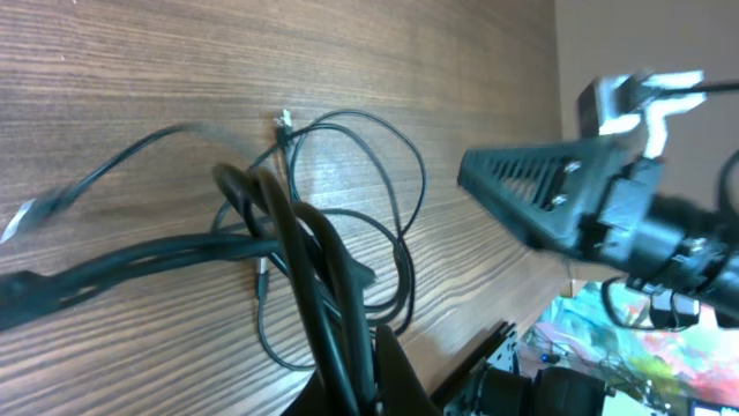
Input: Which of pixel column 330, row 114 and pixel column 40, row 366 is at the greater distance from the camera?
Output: pixel column 330, row 114
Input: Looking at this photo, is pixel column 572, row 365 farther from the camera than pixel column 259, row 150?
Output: Yep.
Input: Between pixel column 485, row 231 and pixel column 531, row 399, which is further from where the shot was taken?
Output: pixel column 485, row 231
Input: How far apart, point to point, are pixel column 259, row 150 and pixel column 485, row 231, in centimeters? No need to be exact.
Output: 39
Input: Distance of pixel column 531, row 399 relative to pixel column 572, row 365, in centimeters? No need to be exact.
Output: 229
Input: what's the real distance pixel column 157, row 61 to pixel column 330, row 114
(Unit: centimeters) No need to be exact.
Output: 15
